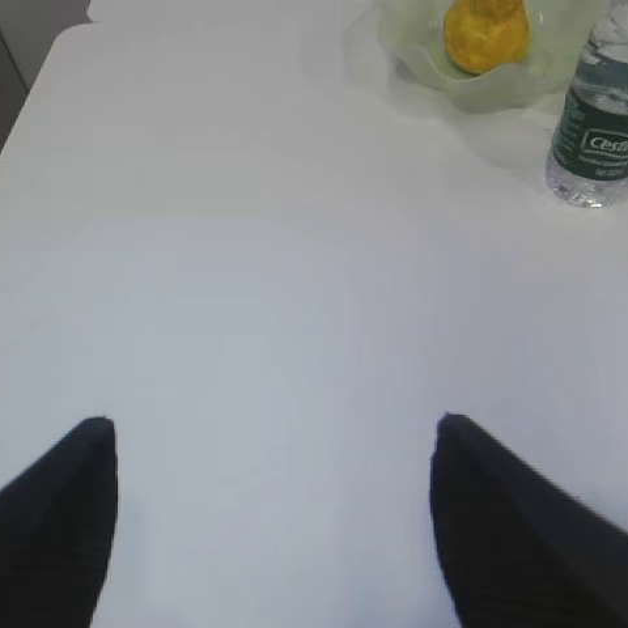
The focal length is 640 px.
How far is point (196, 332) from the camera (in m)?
0.425
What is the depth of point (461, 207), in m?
0.471
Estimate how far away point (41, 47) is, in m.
1.354
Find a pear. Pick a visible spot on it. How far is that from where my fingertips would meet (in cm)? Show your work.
Where the fingertips would meet: pixel (273, 462), depth ≈ 12.0 cm
Pear: pixel (486, 32), depth ≈ 52.3 cm
Forward = object depth - fingertip depth = 52.3 - 12.0 = 40.3 cm
Right of the fingertips ≈ 17.9 cm
Down from the fingertips ≈ -24.2 cm
Straight-line distance = √(forward² + right² + down²) = √(40.3² + 17.9² + (-24.2)²) = 50.3 cm
